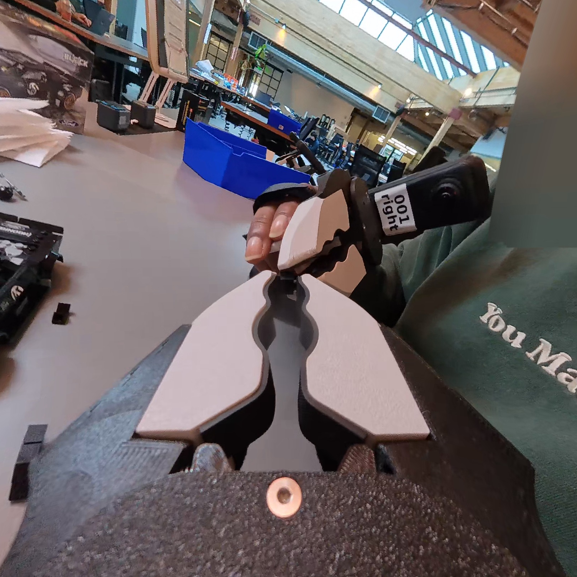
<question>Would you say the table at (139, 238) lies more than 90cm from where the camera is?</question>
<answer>no</answer>
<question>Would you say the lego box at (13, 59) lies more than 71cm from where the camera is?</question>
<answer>no</answer>
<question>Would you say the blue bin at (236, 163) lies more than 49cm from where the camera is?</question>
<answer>yes</answer>
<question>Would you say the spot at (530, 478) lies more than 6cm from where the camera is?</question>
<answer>yes</answer>
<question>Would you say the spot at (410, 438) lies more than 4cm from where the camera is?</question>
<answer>yes</answer>
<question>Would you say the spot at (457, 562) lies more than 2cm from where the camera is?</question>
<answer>yes</answer>
